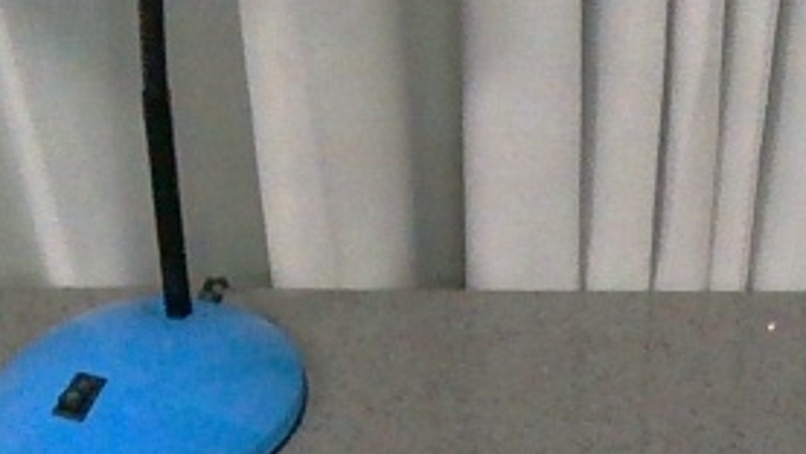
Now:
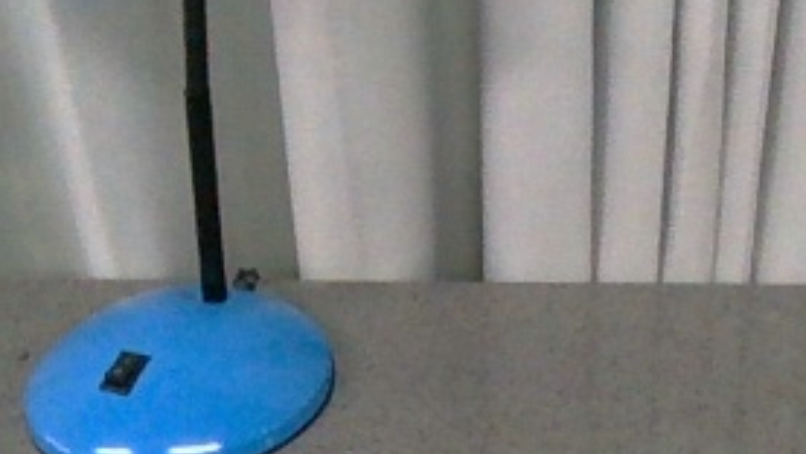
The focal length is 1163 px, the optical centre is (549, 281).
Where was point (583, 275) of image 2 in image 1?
[571, 283]
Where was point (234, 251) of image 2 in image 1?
[201, 258]
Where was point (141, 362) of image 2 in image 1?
[97, 385]
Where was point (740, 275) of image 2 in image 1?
[736, 282]
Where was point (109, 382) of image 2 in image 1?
[62, 407]
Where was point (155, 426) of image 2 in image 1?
[114, 452]
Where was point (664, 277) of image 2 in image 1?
[657, 285]
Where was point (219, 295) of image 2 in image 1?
[183, 309]
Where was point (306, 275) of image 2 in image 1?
[279, 282]
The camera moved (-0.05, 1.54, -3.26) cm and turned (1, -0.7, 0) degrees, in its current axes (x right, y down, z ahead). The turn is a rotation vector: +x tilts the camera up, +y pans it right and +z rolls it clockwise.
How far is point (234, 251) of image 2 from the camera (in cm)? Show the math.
Match in image 1: (201, 258)
Lens distortion: small
With the camera's turn undone = (201, 258) rotated by (-1, 0.7, 0) degrees = (216, 278)
Disparity in y = 278 − 251 = 27 px
Pixels from centre = 278 − 281 = -3 px
Depth = (focal length × move down − pixels from centre × move ahead) ÷ disparity = (1163 × 1.54 − (-3) × (-3.26)) ÷ 27 = (1791.02 − 9.78) ÷ 27 = 1781.24 ÷ 27 = 66.0 cm
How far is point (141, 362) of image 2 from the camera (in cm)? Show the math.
Match in image 1: (97, 385)
Lens distortion: small
With the camera's turn undone = (97, 385) rotated by (-1, 0.7, 0) degrees = (113, 405)
Disparity in y = 405 − 362 = 43 px
Pixels from centre = 405 − 281 = 124 px
Depth = (focal length × move down − pixels from centre × move ahead) ÷ disparity = (1163 × 1.54 − 124 × (-3.26)) ÷ 43 = (1791.02 − (-404.24)) ÷ 43 = 2195.26 ÷ 43 = 51.1 cm
